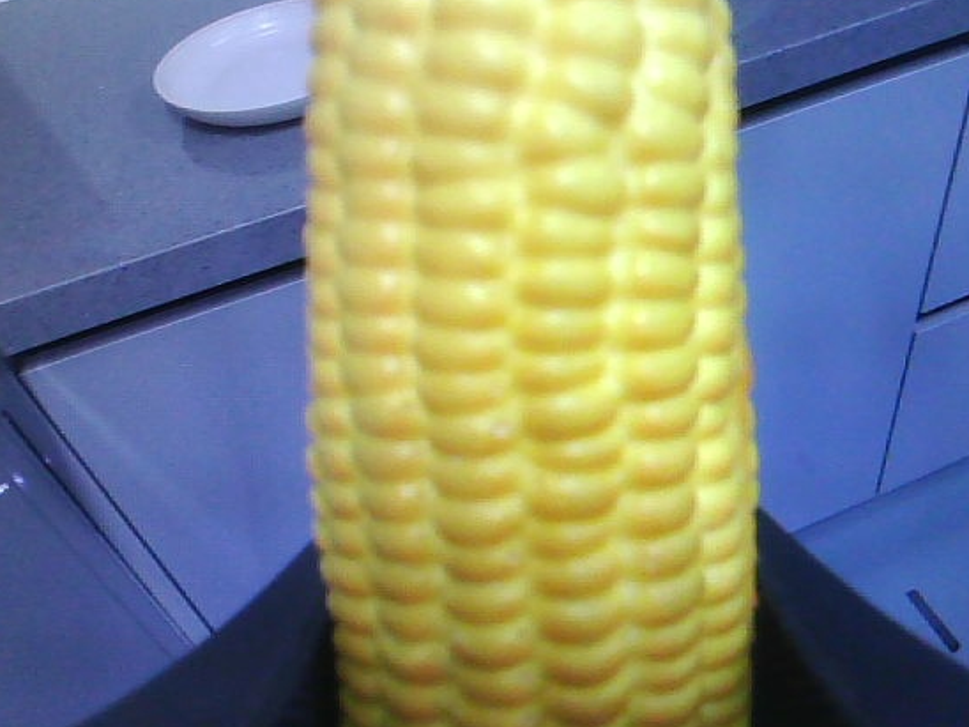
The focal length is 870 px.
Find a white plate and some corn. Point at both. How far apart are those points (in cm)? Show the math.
White plate: pixel (236, 73), depth: about 77.3 cm
Corn: pixel (534, 457), depth: about 7.7 cm
Offset in the image plane: about 35.2 cm
Depth offset = 77.3 - 7.7 = 69.6 cm
Straight-line distance = sqrt(offset in the image plane^2 + depth offset^2) = sqrt(35.2^2 + 69.6^2) = 78.0 cm
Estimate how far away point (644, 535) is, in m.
0.080
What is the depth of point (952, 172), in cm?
86.6
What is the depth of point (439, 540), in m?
0.080
